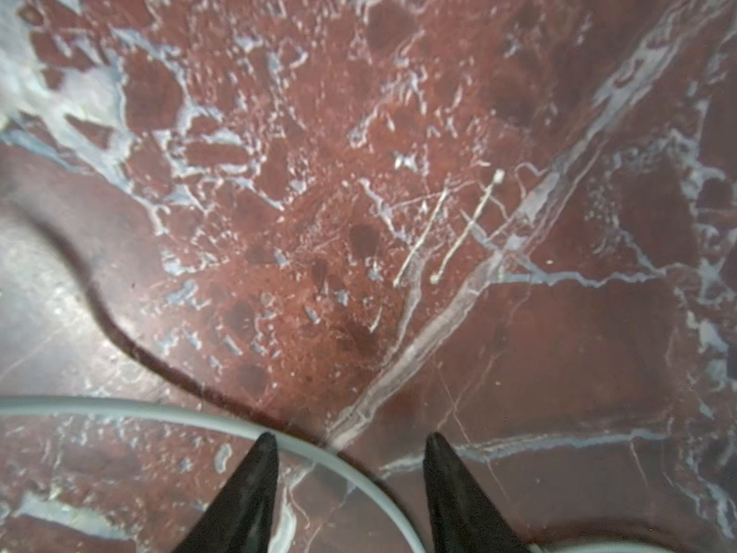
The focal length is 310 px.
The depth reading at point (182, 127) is 7.7 centimeters.
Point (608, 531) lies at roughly 13.8 centimeters from the camera.
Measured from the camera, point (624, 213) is 10.6 centimeters away.
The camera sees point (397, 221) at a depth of 9.2 centimeters.
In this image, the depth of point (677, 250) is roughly 11.3 centimeters.
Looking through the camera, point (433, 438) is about 9.2 centimeters away.
